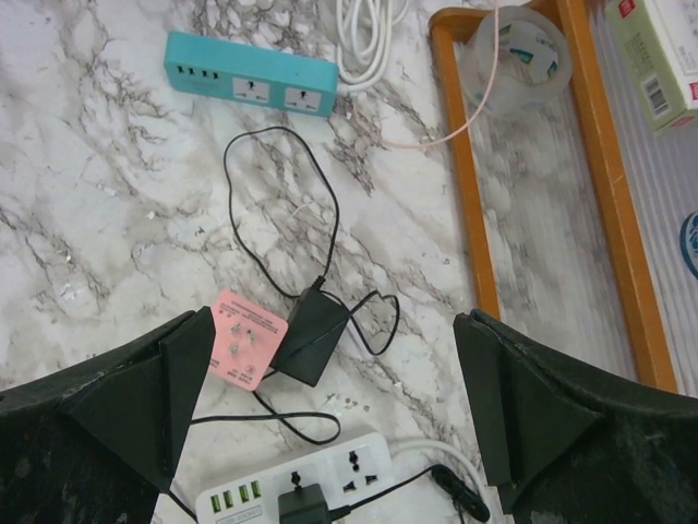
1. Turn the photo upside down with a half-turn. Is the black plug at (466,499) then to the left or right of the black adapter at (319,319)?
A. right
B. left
B. left
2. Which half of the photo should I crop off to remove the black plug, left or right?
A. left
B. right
B. right
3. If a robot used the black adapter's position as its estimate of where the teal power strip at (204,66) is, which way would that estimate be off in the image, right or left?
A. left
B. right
B. right
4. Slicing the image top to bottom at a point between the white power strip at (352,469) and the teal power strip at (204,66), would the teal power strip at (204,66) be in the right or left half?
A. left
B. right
A. left
